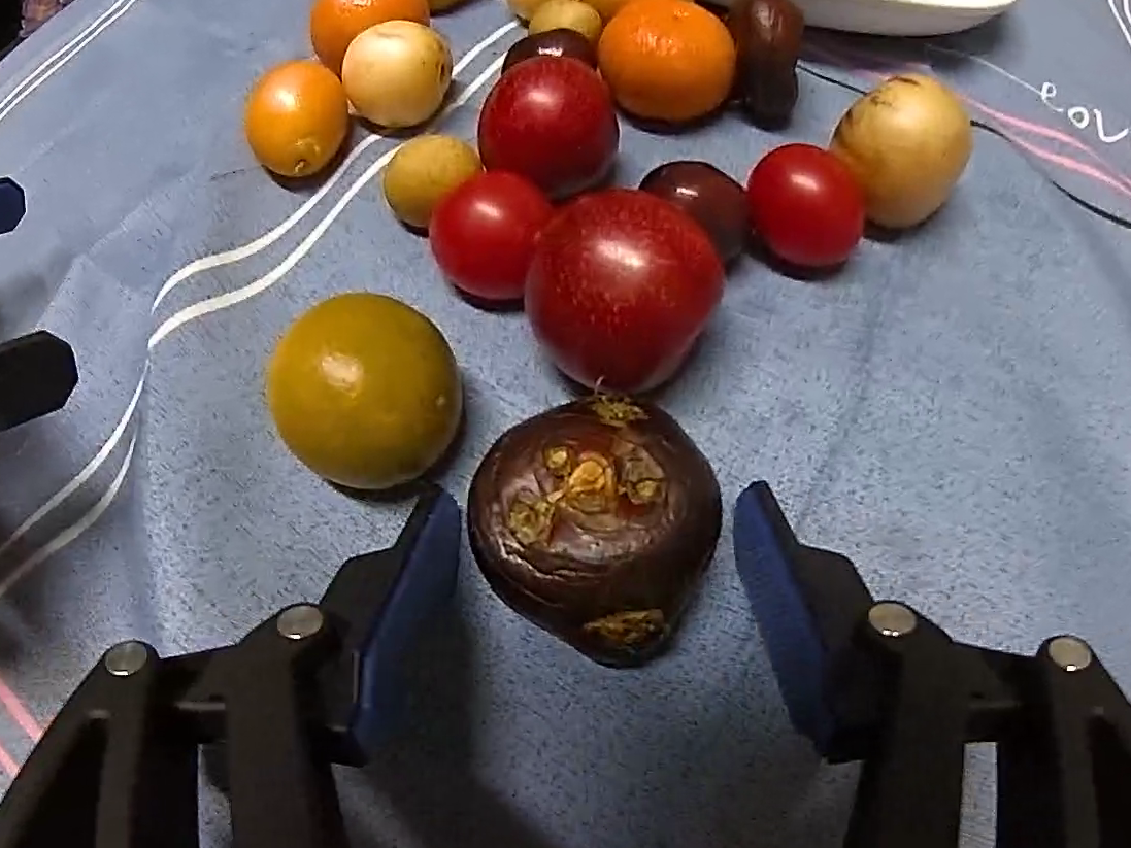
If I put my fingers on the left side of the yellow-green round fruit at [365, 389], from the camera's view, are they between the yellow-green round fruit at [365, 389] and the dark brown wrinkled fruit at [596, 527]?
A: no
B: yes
A
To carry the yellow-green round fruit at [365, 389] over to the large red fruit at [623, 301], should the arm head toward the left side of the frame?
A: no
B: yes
A
